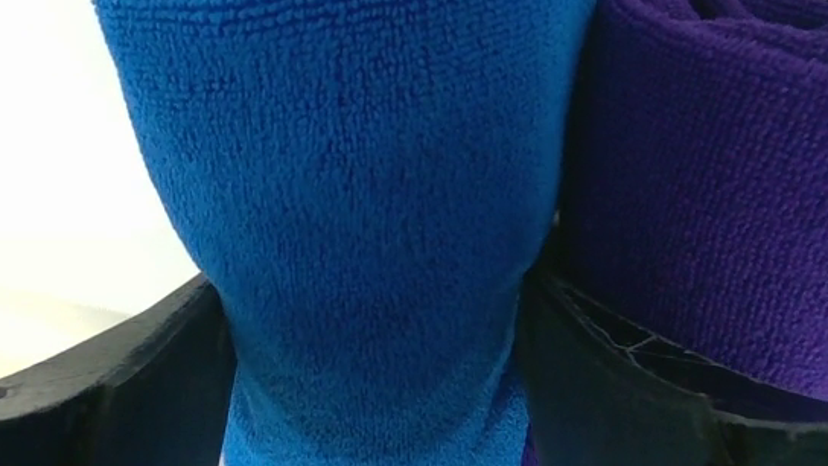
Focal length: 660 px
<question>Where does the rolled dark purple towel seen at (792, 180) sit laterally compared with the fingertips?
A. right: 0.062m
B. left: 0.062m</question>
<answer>A. right: 0.062m</answer>
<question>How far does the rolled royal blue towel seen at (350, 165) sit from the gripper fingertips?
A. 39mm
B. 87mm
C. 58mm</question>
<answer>C. 58mm</answer>
